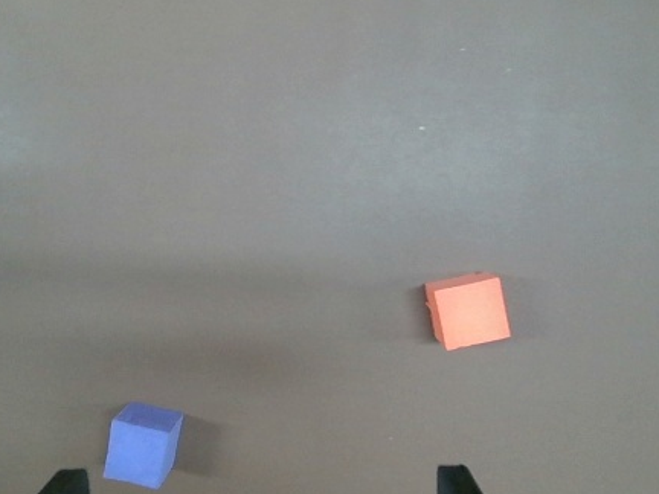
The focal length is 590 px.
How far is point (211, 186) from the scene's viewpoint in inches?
24.05

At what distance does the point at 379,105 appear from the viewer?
0.601 metres

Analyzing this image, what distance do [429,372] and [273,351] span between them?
0.543 feet

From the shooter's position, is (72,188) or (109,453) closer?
(109,453)

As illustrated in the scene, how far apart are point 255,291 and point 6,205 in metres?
0.283

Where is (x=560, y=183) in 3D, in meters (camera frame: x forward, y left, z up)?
(0.605, -0.232, 0.063)

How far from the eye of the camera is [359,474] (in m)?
0.633

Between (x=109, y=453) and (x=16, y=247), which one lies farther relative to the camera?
(x=16, y=247)

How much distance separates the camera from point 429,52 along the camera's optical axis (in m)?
0.596

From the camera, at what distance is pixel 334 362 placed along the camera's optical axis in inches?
24.56

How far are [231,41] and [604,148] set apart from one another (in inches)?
15.37

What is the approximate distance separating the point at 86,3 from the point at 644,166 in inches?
23.19

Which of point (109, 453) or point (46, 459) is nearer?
point (109, 453)

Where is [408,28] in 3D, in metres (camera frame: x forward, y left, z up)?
(0.595, -0.078, 0.218)

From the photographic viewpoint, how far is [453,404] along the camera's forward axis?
24.62 inches

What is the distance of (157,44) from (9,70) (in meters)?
0.160

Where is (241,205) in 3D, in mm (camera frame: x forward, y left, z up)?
(612, 91, 43)

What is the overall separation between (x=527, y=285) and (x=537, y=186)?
0.101 m

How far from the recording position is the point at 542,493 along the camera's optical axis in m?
0.631

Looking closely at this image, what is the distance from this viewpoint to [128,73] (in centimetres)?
60.3

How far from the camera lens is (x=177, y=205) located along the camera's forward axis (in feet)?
2.011
